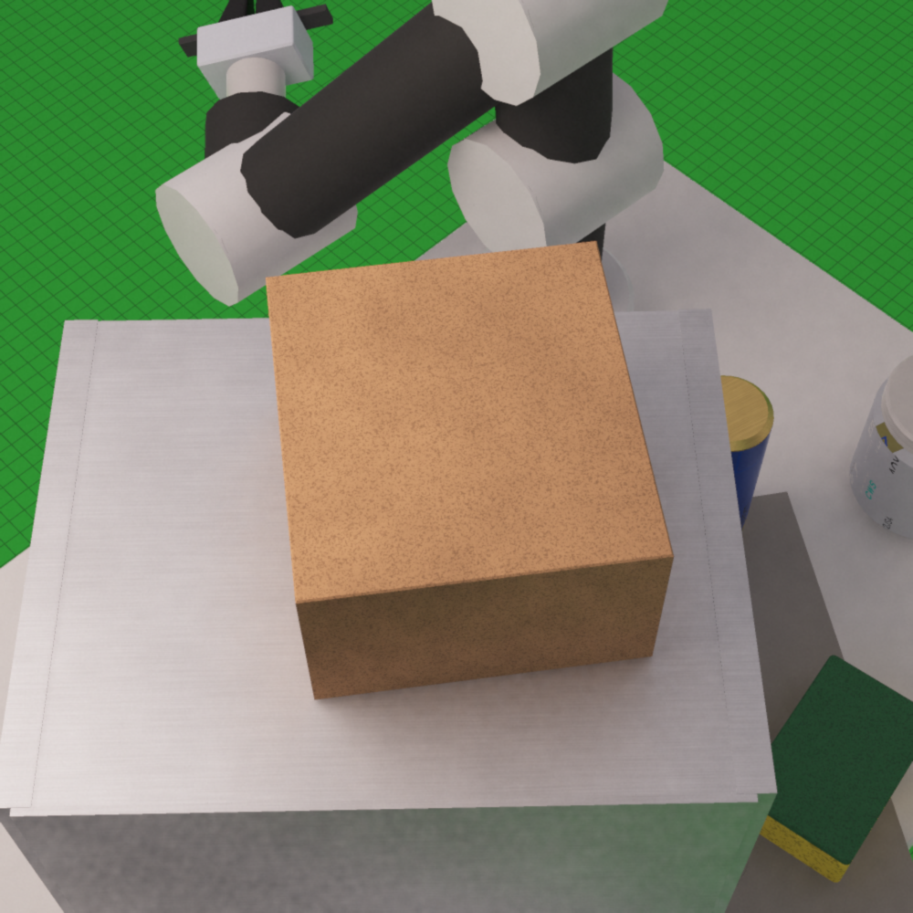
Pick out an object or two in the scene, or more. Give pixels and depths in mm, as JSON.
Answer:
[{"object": "sponge", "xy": [837, 766], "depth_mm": 882}]

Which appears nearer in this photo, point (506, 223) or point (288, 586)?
point (288, 586)

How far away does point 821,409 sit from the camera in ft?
3.49

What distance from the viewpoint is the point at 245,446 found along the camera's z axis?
2.453ft

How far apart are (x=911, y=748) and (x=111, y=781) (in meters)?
0.47

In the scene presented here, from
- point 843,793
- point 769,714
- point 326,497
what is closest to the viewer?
point 326,497

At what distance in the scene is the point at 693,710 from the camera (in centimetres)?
67.1

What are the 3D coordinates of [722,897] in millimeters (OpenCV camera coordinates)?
(130, 215, 765)

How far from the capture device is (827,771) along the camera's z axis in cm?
88.0

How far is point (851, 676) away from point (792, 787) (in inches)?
3.14

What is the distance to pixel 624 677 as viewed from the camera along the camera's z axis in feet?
2.23

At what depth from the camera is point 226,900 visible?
744 mm

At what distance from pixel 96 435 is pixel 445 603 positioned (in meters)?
0.23

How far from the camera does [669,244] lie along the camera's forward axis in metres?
1.15

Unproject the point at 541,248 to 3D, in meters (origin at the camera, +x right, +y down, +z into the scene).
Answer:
(0.038, -0.092, 0.697)

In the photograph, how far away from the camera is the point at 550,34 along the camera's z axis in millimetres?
825

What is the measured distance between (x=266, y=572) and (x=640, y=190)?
396mm

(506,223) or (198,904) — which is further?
(506,223)
